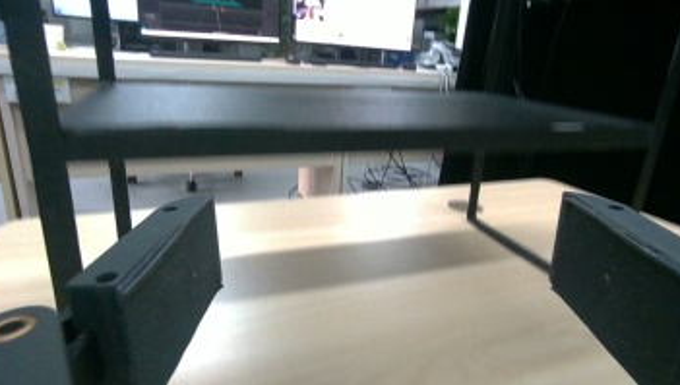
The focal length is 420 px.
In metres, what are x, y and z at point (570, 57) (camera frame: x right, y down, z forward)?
(0.683, -0.402, 1.212)

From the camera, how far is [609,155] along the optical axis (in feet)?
3.451

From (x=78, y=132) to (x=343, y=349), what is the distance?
0.189 metres

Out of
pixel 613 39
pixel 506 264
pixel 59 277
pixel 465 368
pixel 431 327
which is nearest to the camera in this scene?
pixel 59 277

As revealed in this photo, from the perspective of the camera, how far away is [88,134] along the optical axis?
166mm

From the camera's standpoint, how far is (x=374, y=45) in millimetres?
2024

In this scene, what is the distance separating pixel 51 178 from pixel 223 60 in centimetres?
147.3

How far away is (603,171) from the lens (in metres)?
1.066

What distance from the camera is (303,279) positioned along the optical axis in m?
0.341

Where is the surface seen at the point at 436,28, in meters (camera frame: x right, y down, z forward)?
(1.283, -2.179, 5.466)

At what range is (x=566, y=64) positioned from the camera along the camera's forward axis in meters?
1.220

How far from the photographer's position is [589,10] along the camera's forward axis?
1.150 m

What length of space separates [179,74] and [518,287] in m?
1.268

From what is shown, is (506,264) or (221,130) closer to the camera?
(221,130)

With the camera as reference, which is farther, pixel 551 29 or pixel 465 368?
pixel 551 29

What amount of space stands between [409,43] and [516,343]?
6.501 ft

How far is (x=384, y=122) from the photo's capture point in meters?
0.221

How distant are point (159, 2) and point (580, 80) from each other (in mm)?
1501

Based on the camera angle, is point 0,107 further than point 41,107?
Yes

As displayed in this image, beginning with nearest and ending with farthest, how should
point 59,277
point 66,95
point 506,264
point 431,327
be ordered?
point 59,277, point 431,327, point 506,264, point 66,95

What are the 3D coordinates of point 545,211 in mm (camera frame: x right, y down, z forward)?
(266, 25, 537)

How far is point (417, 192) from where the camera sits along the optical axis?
57.8 centimetres

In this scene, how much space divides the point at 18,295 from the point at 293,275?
0.196 m
